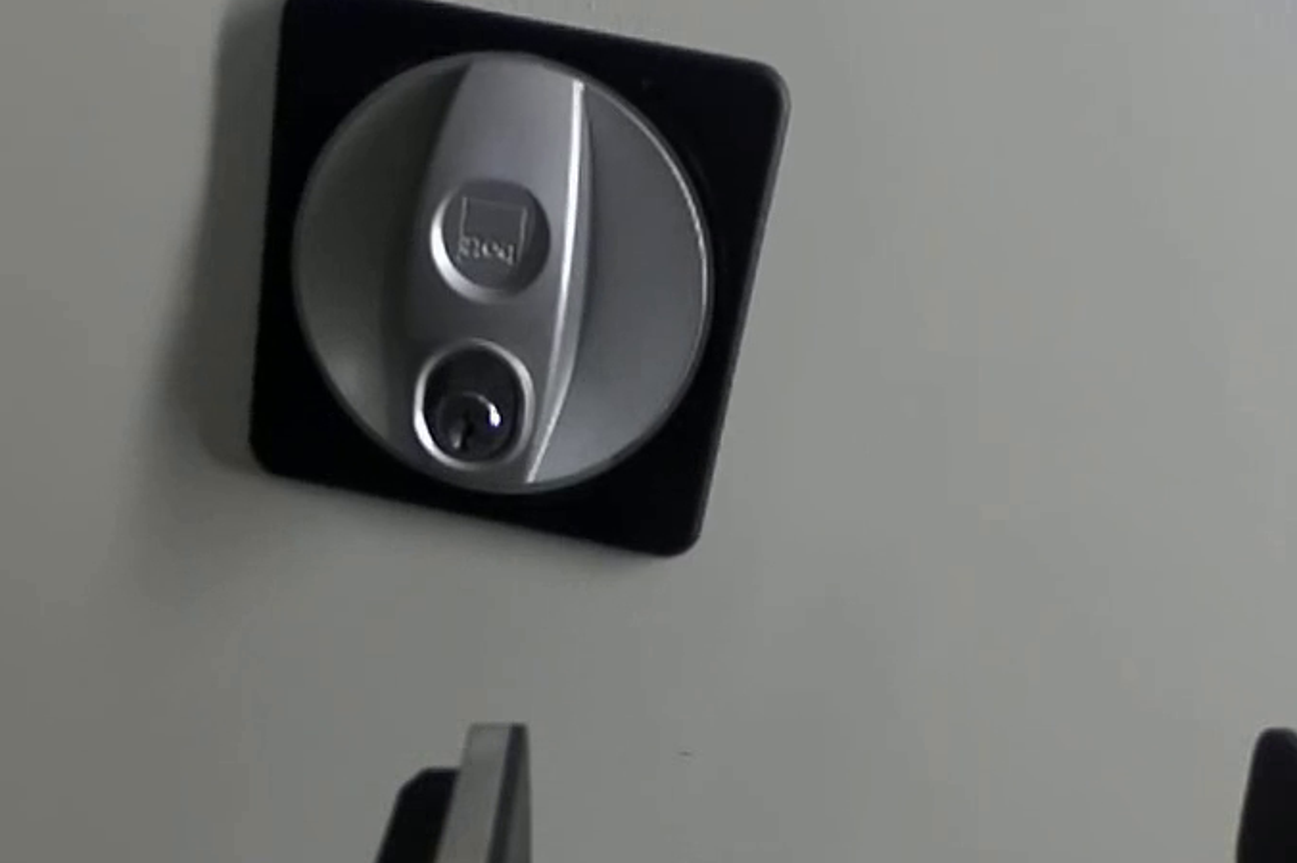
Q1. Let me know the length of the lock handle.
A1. It's 7.4 centimeters long.

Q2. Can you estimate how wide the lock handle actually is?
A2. Around 3.2 centimeters, I'd say.

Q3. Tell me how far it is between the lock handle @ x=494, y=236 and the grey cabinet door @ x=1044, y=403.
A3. approx 10.5 centimeters

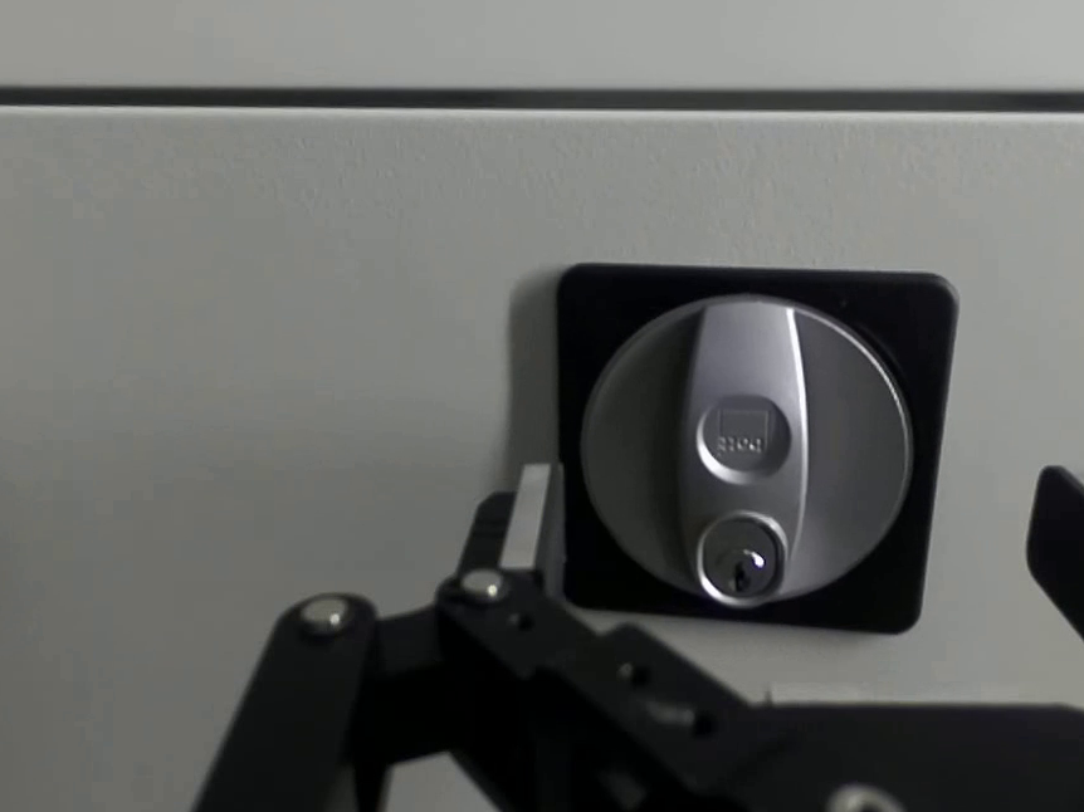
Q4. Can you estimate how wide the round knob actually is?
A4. Around 7.8 centimeters, I'd say.

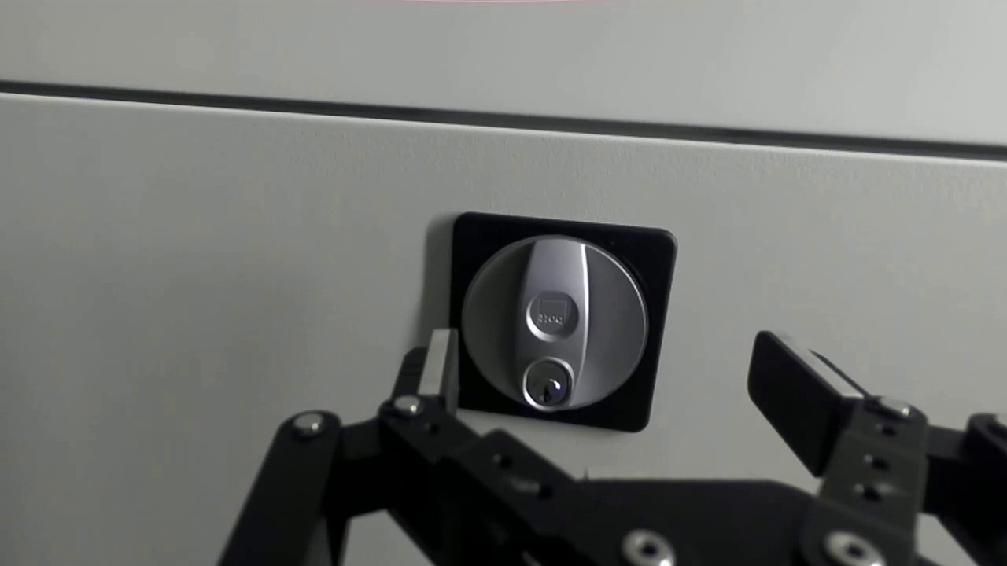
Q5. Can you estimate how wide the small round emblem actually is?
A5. Around 1.9 centimeters, I'd say.

